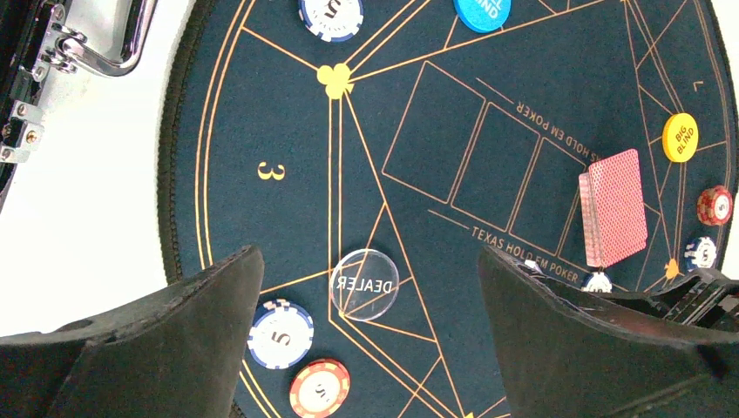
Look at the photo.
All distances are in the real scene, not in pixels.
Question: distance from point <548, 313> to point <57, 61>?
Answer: Approximately 0.221 m.

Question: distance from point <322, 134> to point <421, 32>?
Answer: Approximately 0.105 m.

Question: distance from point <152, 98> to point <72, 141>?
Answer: Approximately 0.046 m.

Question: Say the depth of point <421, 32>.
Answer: Approximately 0.267 m.

